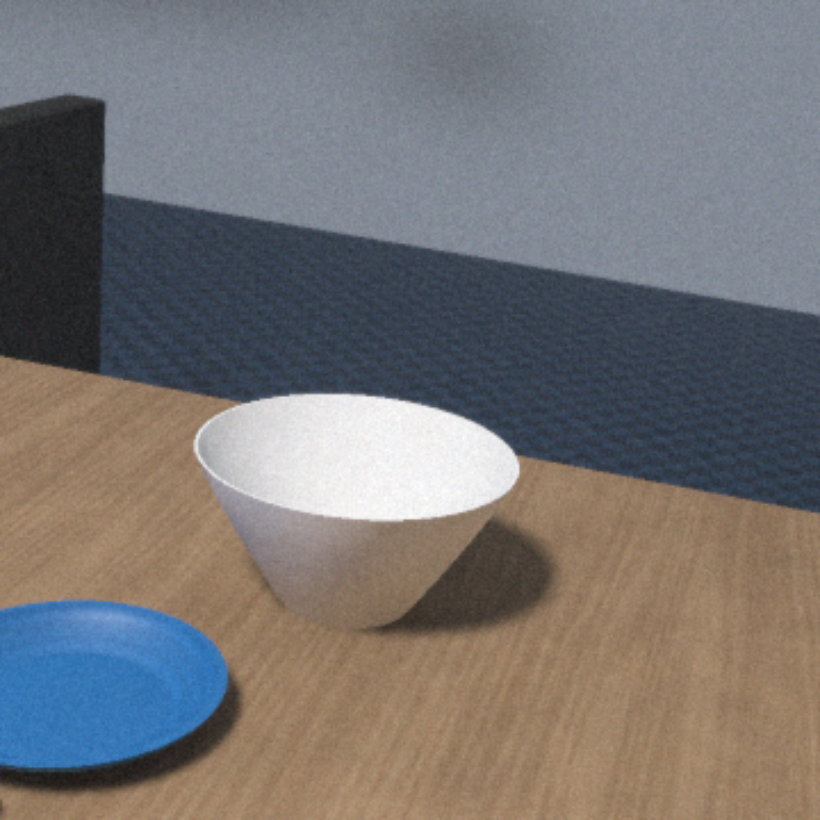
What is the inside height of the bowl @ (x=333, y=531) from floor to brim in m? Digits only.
0.079
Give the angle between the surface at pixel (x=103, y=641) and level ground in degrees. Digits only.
28
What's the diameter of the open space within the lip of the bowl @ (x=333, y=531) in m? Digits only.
0.166
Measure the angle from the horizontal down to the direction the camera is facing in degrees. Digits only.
20
